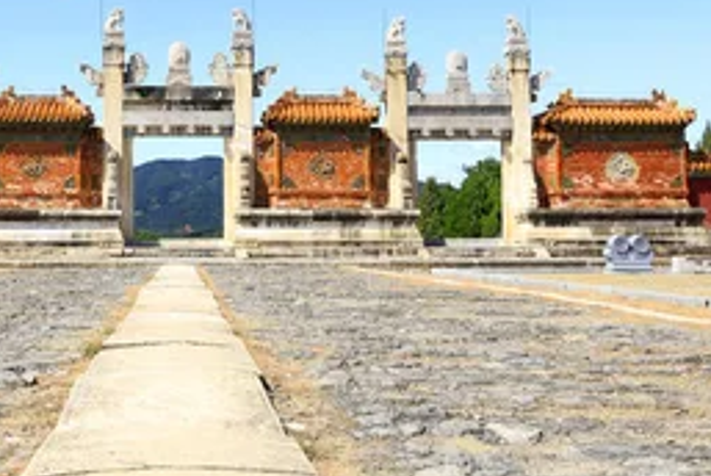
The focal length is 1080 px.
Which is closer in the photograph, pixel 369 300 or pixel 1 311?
pixel 1 311

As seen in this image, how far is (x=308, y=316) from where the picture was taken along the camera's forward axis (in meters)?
10.2

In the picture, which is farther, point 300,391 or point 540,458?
point 300,391

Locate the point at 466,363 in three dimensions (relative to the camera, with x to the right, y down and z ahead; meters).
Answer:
(0.62, 0.72, 6.60)

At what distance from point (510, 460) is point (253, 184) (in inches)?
1171

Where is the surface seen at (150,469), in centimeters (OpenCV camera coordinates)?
(-55, 62, 294)

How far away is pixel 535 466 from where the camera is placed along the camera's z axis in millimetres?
3796

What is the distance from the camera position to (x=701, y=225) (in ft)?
114

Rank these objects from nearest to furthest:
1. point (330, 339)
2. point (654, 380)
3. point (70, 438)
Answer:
point (70, 438)
point (654, 380)
point (330, 339)

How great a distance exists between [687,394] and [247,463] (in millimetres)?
3070

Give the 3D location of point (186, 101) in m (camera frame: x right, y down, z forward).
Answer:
(-5.34, -4.32, 33.75)

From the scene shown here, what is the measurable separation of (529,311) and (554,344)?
11.3ft

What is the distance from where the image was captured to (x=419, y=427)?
443 centimetres

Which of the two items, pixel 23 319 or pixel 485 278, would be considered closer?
pixel 23 319

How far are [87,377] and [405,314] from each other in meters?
6.23

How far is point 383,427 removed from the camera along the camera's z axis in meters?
4.41

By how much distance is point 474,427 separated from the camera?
4.48 meters

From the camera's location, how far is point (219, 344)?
19.8 ft

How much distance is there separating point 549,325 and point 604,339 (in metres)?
1.20

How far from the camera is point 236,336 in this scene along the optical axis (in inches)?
284

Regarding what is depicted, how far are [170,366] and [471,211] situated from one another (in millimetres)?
53211

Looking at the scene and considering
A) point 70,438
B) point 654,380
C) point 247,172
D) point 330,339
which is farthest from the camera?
point 247,172

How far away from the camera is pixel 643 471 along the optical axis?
375 centimetres
